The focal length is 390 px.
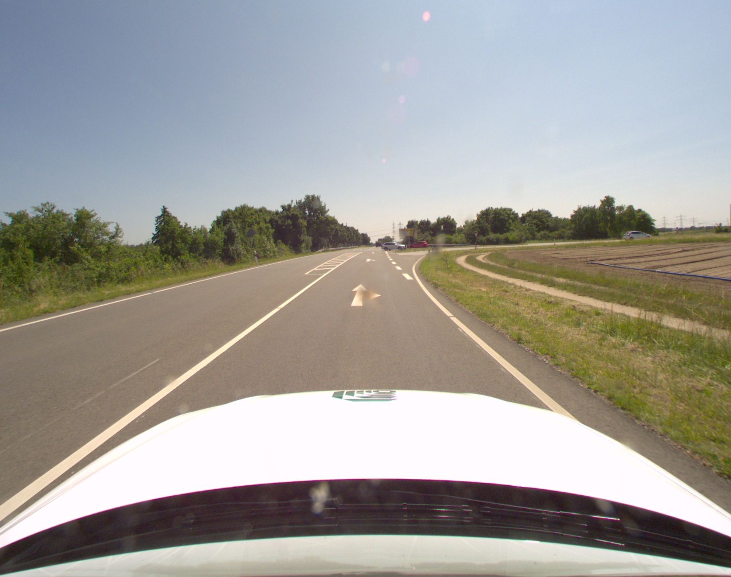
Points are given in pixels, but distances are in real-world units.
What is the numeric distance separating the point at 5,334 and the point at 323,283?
9322mm

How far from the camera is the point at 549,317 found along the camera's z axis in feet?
26.4

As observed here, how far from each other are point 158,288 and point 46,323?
20.8ft

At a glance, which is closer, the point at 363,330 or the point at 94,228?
the point at 363,330

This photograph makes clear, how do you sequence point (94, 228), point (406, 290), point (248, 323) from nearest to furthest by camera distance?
point (248, 323), point (406, 290), point (94, 228)

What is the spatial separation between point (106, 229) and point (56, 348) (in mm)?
24181

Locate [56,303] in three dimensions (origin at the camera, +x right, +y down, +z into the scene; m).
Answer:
(-8.65, 0.40, 10.91)

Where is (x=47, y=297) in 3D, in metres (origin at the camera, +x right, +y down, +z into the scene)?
(-10.01, 0.26, 12.22)

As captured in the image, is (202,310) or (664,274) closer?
(202,310)

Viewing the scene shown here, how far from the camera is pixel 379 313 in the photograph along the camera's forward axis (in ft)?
27.9

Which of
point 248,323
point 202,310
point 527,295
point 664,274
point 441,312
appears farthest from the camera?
point 664,274

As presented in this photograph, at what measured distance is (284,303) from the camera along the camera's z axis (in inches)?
390

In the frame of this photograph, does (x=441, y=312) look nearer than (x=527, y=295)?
Yes

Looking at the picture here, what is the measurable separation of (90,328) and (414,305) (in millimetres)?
6675

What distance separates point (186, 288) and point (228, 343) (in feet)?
29.0

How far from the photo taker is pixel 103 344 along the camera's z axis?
6.06 meters

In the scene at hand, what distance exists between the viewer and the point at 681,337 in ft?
18.6

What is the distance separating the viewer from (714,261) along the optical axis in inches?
861

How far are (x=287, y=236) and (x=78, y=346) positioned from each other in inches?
2271

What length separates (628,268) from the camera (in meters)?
19.4

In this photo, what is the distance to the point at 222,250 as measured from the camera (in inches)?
1328

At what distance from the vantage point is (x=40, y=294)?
12401 mm

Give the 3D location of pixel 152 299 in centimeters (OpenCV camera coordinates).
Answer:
(-613, 28, 1126)
